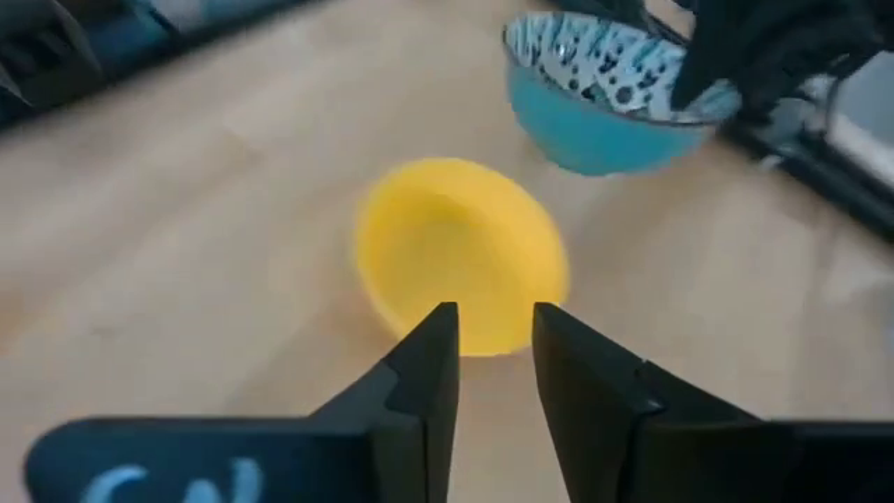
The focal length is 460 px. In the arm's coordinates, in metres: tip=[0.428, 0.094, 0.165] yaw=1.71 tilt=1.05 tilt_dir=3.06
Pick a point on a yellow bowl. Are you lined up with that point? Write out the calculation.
Yellow bowl: pixel (457, 243)
Going straight down, the gripper lands at: (348, 475)
Gap right in the picture ≈ 0.051 m
Gap up in the picture ≈ 0.147 m
Picture right, in the arm's axes = (cos(yaw), sin(yaw)) = (cos(1.71), sin(1.71)) = (-0.139, 0.990)
Picture up, in the arm's axes = (-sin(yaw), cos(yaw)) = (-0.990, -0.139)
Move = gap right · picture right + gap up · picture up = 0.051 · (-0.139, 0.990) + 0.147 · (-0.990, -0.139) = (-0.153, 0.030) m
New position = tip + move = (0.428, 0.094) + (-0.153, 0.030) = (0.275, 0.124) m
Length of the move = √((-0.153)² + 0.030²) = 0.156 m
Lined up (within 0.02 m)? 0.156 ≥ 0.02, so no
